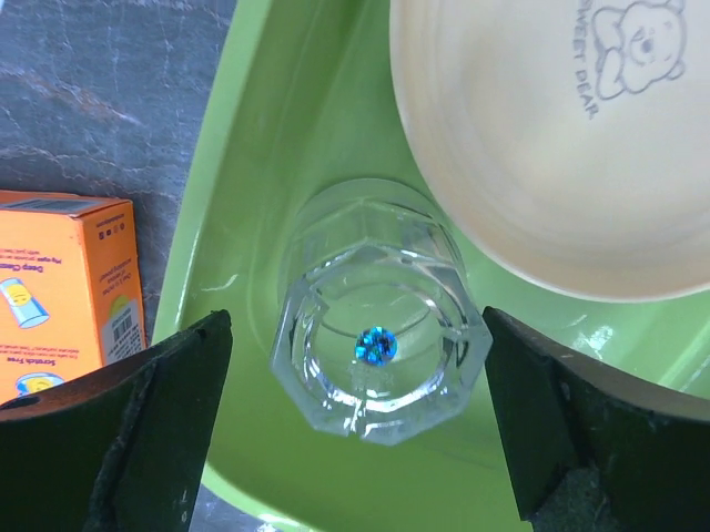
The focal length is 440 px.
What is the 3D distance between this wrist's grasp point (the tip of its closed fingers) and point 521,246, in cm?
7.7

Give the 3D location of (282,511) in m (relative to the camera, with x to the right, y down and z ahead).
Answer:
(-0.030, 0.093, 0.165)

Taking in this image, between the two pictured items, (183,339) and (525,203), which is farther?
(525,203)

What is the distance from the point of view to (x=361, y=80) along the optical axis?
0.615 ft

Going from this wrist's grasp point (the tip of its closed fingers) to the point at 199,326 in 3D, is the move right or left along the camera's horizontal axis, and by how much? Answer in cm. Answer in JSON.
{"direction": "left", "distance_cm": 4.6}

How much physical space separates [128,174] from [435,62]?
14.7 cm

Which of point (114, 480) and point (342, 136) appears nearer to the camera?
point (114, 480)

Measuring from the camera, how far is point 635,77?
0.564 feet

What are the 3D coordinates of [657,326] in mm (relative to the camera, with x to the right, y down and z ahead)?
(153, 31, 223)

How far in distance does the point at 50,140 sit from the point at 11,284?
0.230 feet

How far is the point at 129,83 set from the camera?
191 millimetres

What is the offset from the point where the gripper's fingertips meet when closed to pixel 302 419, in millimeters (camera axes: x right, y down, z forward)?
(-26, 52, 54)

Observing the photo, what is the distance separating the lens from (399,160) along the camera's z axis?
19.9 cm

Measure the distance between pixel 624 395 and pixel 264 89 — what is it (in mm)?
121

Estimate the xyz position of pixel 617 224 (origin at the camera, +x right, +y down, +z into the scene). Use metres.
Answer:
(0.110, -0.018, 0.187)

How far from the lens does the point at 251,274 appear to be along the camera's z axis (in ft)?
0.64

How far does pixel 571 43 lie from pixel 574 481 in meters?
0.16

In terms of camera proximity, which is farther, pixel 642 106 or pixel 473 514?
pixel 473 514

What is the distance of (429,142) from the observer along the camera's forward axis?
15.8 cm

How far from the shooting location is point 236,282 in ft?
0.59

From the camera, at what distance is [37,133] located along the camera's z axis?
198mm

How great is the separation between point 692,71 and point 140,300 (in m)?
0.27

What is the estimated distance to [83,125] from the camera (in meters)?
0.20

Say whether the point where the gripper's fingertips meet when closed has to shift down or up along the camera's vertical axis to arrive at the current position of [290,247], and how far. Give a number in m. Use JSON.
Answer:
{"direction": "up", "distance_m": 0.029}

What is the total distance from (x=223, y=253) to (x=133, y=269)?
0.08 meters

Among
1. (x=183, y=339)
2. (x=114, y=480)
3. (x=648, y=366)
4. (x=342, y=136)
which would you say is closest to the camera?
(x=114, y=480)

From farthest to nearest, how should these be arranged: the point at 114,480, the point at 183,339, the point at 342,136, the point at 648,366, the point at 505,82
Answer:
the point at 648,366, the point at 342,136, the point at 505,82, the point at 183,339, the point at 114,480
